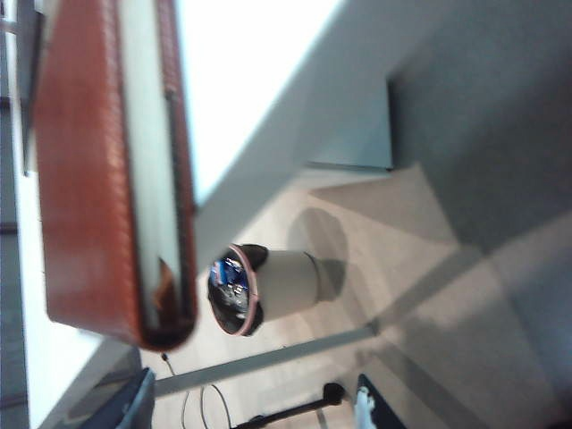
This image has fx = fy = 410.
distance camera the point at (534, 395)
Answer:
74.3cm, roughly.
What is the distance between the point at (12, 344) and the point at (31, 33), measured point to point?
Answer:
About 276.0cm.
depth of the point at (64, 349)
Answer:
The depth is 34.5cm.
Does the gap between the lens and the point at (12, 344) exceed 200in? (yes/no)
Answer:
No
